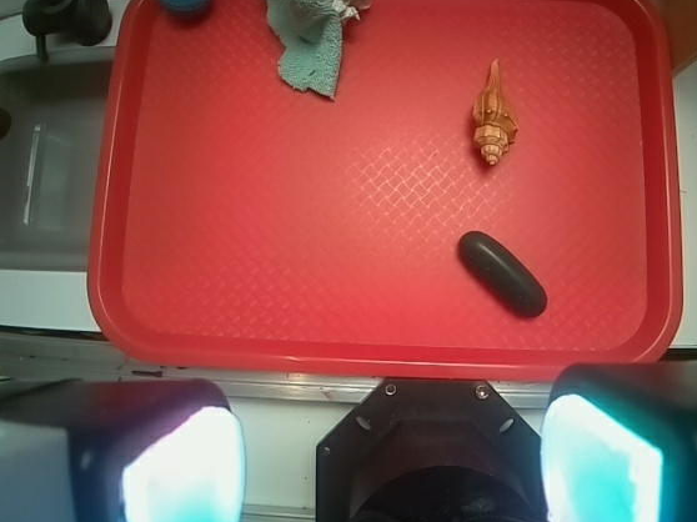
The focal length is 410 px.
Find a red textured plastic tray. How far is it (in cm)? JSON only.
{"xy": [374, 359], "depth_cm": 27.2}
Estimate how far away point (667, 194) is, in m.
0.276
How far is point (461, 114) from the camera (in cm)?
29.6
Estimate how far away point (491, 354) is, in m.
0.278
